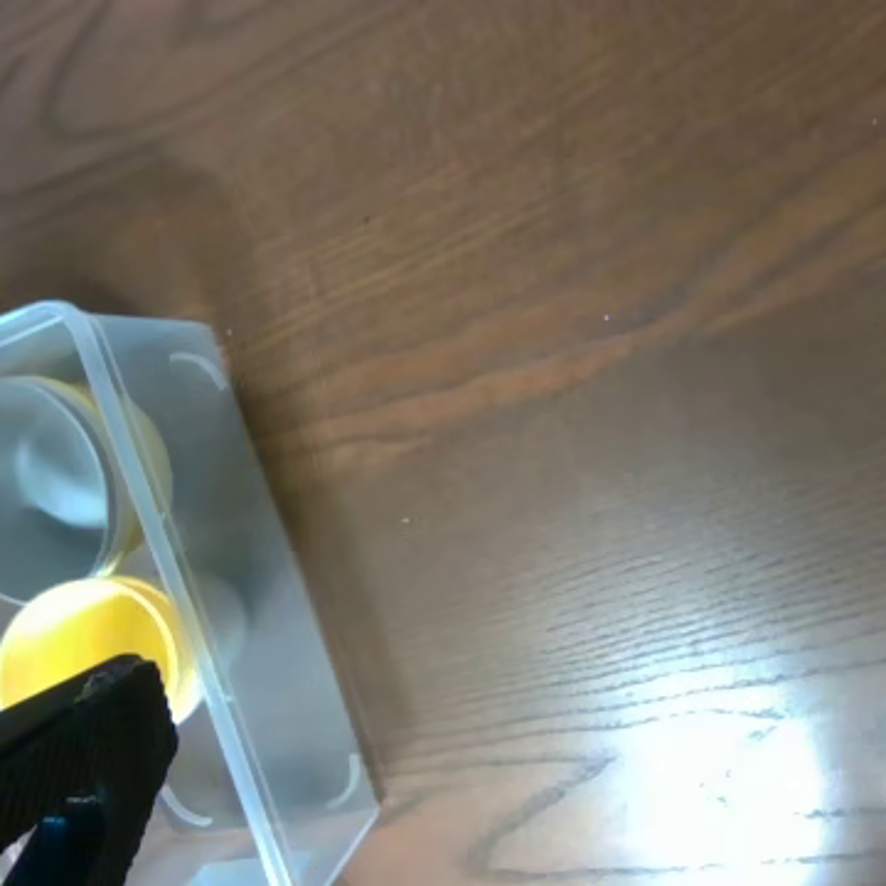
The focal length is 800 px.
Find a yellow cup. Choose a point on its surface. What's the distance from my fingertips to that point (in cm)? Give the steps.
Where the fingertips would meet: pixel (537, 733), depth: about 9.5 cm
Yellow cup: pixel (94, 618), depth: about 36.1 cm
Forward = object depth - fingertip depth = 36.1 - 9.5 = 26.6 cm
Right of the fingertips: about -20.2 cm
Down from the fingertips: about 4.7 cm
Straight-line distance = sqrt(forward^2 + right^2 + down^2) = sqrt(26.6^2 + (-20.2)^2 + 4.7^2) = 33.7 cm
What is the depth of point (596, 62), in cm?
34.9
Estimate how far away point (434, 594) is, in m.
0.41
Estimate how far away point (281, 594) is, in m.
0.42
